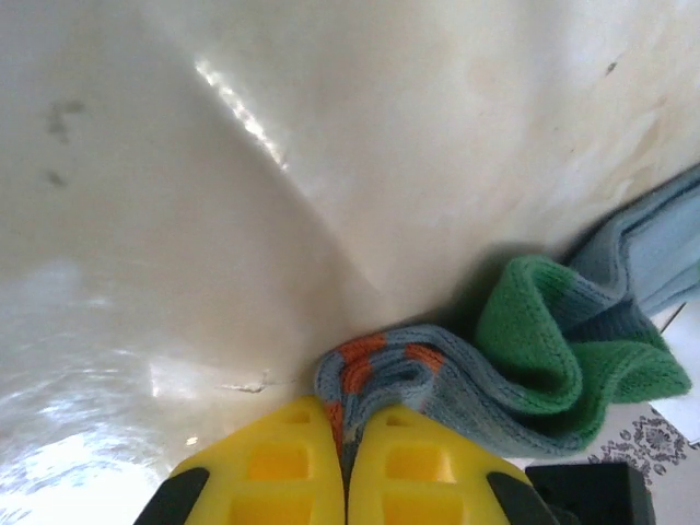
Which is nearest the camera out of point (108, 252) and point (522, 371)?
Point (108, 252)
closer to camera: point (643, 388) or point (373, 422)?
Point (373, 422)
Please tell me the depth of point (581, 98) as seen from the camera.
7.3cm
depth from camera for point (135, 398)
6.6cm
